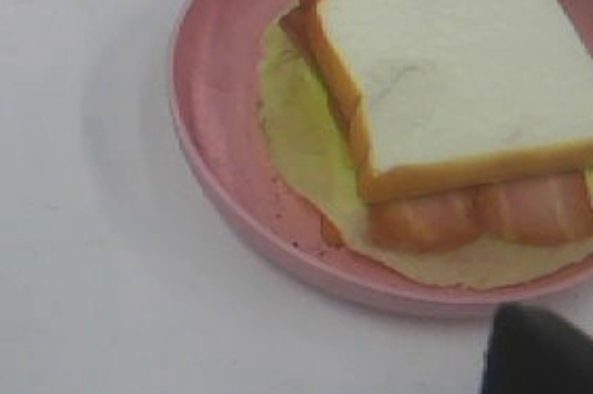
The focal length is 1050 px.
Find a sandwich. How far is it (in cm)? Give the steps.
Pixel: (442, 112)
Opposite edges: (312, 204), (568, 22)
Size in the image = √((568 − 312)² + (204 − 22)²) = 314 px
True size ≈ 12.9 cm
Distance from the camera = focal length × true size / size in the image = 1050 × 12.9 / 314 = 43.1 cm
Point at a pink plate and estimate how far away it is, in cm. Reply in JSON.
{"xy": [216, 43], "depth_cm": 46.8}
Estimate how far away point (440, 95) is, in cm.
40.2
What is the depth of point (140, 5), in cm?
50.2
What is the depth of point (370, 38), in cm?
42.1
